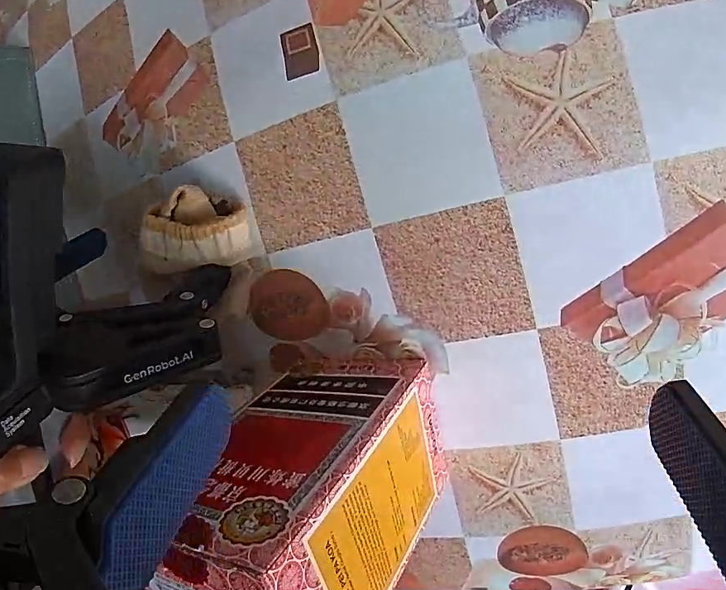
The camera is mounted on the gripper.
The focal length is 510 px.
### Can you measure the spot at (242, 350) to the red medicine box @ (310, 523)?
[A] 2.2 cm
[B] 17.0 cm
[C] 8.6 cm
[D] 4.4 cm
[B] 17.0 cm

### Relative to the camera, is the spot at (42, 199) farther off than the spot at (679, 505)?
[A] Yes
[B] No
[B] No

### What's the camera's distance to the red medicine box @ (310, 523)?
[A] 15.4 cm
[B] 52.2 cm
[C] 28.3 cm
[A] 15.4 cm

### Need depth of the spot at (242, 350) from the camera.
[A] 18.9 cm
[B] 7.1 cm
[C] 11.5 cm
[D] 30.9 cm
[D] 30.9 cm

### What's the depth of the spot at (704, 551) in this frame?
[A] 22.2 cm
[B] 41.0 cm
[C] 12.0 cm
[A] 22.2 cm

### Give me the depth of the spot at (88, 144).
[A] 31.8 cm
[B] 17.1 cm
[A] 31.8 cm

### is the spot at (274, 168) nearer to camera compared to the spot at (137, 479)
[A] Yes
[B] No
[B] No

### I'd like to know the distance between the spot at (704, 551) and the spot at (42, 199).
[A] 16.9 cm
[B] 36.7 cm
[B] 36.7 cm

